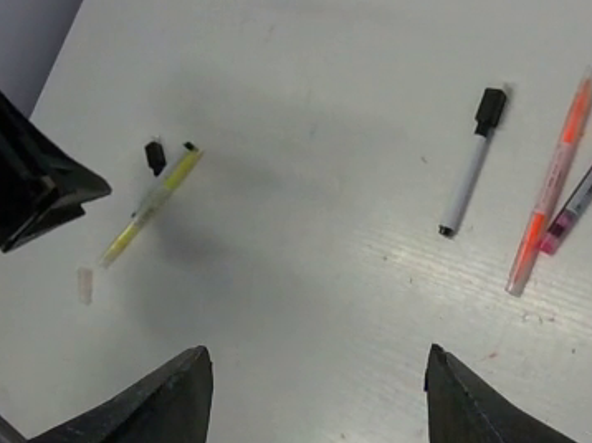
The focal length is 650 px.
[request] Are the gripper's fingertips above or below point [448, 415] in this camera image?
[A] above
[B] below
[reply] A
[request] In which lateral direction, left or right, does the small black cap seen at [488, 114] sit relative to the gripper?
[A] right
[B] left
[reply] A
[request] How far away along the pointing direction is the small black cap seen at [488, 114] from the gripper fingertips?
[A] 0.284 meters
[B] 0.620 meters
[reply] A
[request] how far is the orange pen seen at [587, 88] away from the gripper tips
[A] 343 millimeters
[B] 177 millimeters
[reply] A
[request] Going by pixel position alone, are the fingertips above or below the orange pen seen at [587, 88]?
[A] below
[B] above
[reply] A
